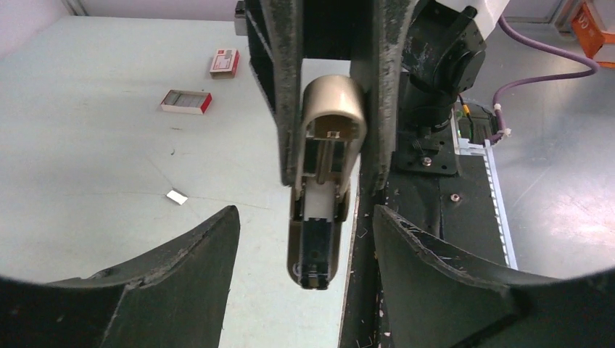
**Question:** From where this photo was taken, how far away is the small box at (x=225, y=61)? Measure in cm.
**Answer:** Around 52.6 centimeters.

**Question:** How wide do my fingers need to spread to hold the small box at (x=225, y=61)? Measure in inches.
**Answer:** Around 1.7 inches.

